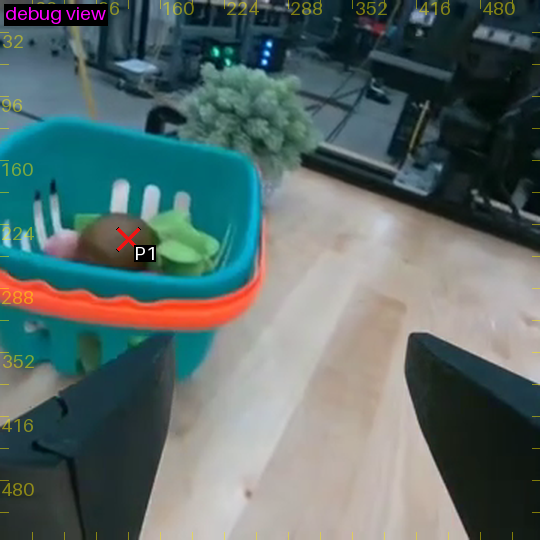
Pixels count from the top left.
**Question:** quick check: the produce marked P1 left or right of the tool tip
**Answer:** Left

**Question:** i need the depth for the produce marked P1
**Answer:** Approx. 347 millimetres

